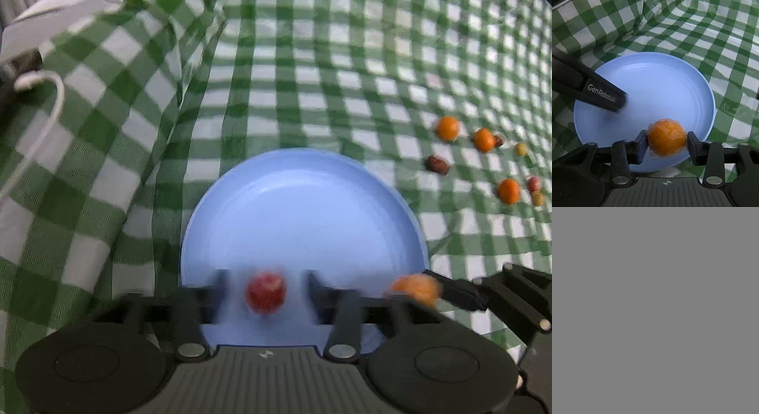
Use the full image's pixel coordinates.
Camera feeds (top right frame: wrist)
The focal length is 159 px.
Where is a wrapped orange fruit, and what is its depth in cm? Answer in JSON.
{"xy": [667, 136], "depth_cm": 12.4}
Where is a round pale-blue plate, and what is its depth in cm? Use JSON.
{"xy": [669, 82], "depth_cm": 25.3}
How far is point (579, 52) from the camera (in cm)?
23.2
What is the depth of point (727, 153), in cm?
8.7
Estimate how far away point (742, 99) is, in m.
0.243
